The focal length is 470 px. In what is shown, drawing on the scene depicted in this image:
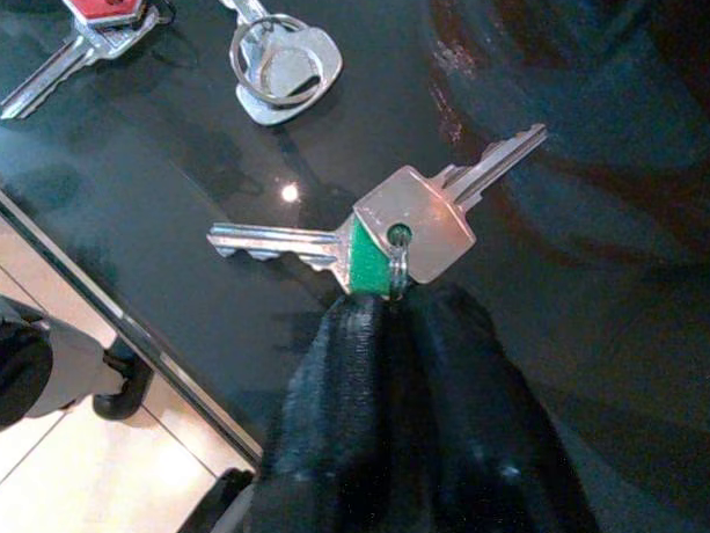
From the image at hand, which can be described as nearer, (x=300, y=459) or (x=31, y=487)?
(x=300, y=459)

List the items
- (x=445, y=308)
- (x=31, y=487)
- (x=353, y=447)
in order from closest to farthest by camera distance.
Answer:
(x=353, y=447) < (x=445, y=308) < (x=31, y=487)

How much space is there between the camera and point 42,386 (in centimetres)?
37.2

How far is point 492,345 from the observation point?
2.93 inches

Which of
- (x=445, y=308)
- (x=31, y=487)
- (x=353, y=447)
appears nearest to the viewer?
(x=353, y=447)

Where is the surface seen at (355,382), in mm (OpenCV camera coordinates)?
(0, 16, 65)

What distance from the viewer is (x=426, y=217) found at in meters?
0.112

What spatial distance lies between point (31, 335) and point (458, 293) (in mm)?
390

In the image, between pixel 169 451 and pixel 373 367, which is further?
pixel 169 451

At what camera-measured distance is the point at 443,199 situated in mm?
114

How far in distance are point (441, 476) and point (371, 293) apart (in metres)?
0.036

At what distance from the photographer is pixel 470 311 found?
8.2cm

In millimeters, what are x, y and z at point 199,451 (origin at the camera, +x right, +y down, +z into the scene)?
(-248, 295, 749)

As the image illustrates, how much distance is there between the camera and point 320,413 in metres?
0.062

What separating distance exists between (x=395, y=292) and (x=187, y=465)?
0.769 metres

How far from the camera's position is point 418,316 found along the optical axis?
82 millimetres

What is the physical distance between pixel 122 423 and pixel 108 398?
55 mm

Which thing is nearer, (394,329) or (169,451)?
(394,329)

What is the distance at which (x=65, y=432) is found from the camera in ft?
2.457

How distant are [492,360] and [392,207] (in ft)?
0.176

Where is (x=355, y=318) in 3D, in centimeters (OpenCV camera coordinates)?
(0.0, 0.9, 7.8)

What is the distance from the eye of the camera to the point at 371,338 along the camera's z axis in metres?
0.072
